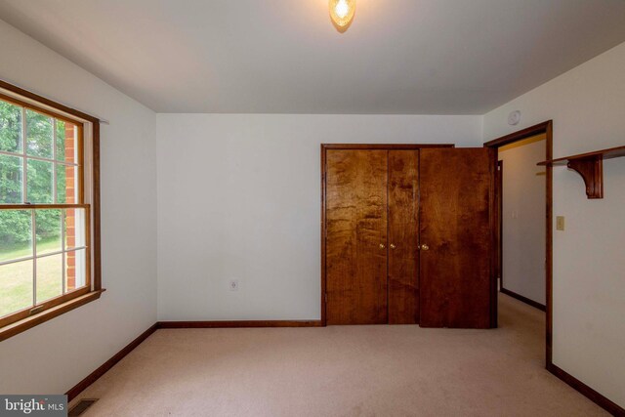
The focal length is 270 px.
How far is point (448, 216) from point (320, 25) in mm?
2320

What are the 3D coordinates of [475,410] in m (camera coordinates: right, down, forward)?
(1.10, 1.36, 1.79)

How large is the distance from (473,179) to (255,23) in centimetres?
262

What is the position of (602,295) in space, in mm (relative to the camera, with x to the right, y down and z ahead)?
(2013, 604, 1853)

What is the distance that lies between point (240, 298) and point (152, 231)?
122 cm

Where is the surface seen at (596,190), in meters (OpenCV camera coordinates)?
(1.97, -0.12, 1.85)

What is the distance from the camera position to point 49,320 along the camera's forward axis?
1743 millimetres

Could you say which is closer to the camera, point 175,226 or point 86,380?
point 86,380

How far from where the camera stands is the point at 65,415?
171cm

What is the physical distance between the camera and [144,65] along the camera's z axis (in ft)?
6.48

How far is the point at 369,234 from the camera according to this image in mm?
3053

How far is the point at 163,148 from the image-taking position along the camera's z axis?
3.03 metres

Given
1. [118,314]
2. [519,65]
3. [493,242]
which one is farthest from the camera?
[493,242]

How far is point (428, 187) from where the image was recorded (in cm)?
294

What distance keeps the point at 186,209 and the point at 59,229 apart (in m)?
1.21

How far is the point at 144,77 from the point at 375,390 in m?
3.03

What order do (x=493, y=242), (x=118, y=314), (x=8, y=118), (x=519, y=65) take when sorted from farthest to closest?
(x=493, y=242) > (x=118, y=314) > (x=519, y=65) > (x=8, y=118)

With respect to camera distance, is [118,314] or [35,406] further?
[118,314]

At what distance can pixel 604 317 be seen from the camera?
1832 mm

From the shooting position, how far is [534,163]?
142 inches

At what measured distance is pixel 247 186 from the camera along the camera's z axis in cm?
307

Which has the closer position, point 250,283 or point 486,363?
point 486,363

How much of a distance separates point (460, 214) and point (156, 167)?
3.43m
